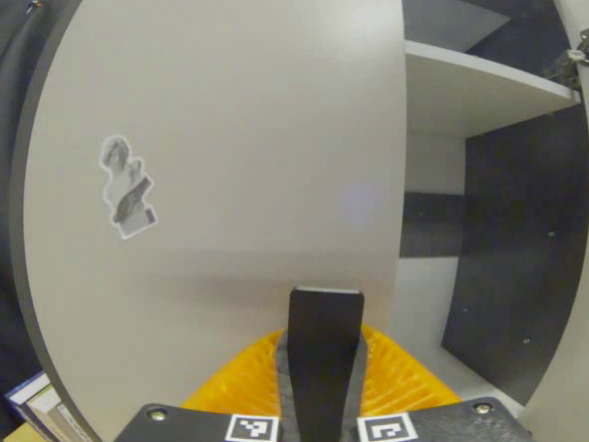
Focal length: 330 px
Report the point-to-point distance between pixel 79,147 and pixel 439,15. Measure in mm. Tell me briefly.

As the crow flies, pixel 79,147 to pixel 439,15 is 525 millimetres.

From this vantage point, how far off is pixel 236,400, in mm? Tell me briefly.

In this image, the depth of pixel 236,400 is roughly 94 millimetres.

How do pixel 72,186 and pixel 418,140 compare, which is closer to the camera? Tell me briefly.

Between pixel 418,140 and pixel 72,186, the nearer to the camera turns out to be pixel 72,186.

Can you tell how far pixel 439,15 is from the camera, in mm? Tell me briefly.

The camera is separated from pixel 439,15 by 366 millimetres.

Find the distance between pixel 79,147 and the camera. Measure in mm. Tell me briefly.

Relative to the camera, pixel 79,147 sits at a depth of 165 millimetres.

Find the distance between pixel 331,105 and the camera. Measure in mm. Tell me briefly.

The distance from the camera to pixel 331,105 is 174 millimetres.

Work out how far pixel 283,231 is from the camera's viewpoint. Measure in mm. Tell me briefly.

Seen from the camera, pixel 283,231 lies at a depth of 179 millimetres.

